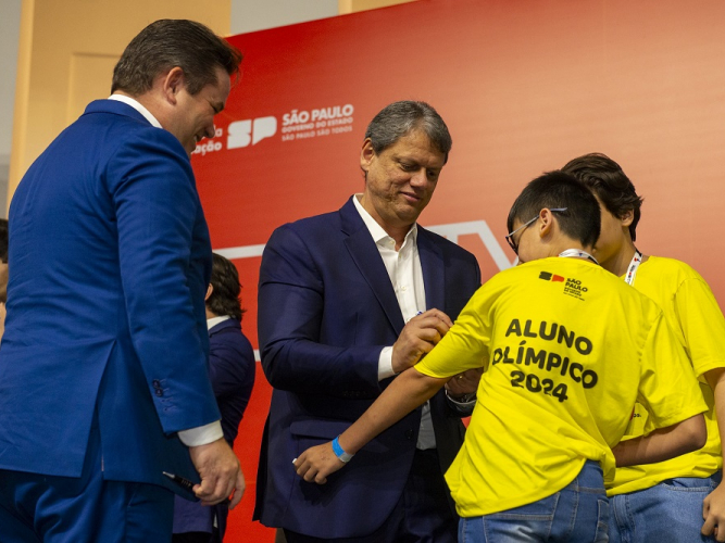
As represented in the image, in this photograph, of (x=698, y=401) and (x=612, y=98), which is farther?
(x=612, y=98)

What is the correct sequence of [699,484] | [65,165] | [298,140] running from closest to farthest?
1. [65,165]
2. [699,484]
3. [298,140]

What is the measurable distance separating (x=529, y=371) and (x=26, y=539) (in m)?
1.01

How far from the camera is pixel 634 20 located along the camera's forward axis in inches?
141

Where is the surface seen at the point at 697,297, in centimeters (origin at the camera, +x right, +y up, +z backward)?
(81, -6, -227)

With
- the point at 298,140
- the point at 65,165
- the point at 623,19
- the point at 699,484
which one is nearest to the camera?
the point at 65,165

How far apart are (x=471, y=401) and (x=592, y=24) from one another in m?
1.99

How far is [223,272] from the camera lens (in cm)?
372

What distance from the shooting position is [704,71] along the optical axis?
135 inches

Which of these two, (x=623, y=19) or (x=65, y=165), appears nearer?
(x=65, y=165)

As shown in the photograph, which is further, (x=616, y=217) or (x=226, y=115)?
(x=226, y=115)

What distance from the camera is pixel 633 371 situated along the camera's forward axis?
193cm

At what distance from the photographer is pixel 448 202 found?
387cm

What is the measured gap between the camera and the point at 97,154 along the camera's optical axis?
1781 millimetres

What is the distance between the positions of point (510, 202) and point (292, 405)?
173 cm

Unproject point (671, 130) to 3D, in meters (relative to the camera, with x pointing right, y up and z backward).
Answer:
(1.14, 0.52, -3.45)

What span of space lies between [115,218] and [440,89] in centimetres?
243

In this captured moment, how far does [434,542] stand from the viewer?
2.20 meters

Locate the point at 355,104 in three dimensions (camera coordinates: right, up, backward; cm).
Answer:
(-3, 74, -416)

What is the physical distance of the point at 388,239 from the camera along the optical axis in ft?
8.23

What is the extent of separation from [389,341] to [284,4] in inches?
124

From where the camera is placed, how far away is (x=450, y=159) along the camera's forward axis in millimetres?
3891

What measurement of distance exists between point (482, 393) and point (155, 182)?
2.55 ft
